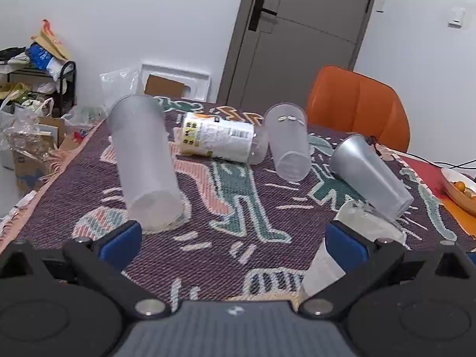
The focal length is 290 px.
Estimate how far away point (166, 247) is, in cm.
26.2
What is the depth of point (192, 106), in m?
0.634
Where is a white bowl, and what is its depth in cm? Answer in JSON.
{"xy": [452, 176], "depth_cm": 61.6}
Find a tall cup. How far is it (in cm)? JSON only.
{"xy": [148, 180], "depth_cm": 26.6}
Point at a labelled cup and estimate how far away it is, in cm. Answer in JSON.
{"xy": [285, 121], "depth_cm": 48.8}
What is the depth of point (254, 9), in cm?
162.4
